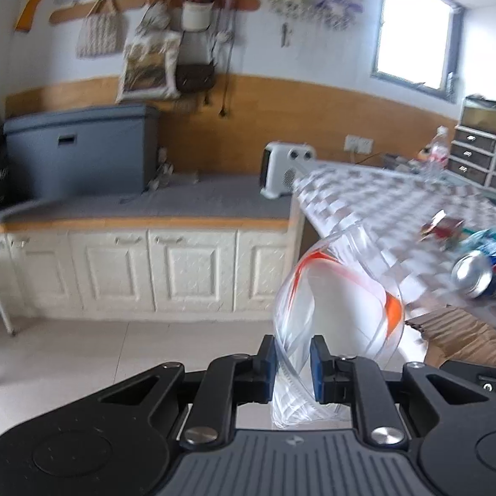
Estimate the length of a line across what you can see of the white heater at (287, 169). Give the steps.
True span: about 22.0 cm
Edges: (285, 195), (290, 143)
Apparent span = sqrt((290 - 285)^2 + (195 - 143)^2) = 52 px
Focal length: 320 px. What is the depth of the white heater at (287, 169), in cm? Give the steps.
Depth = focal length * true span / apparent span = 320 * 22.0 / 52 = 135.4 cm
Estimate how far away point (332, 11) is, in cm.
120.9
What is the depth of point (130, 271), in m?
1.137
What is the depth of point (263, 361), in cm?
11.1
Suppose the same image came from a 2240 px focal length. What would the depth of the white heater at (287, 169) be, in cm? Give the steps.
Depth = focal length * true span / apparent span = 2240 * 22.0 / 52 = 947.7 cm
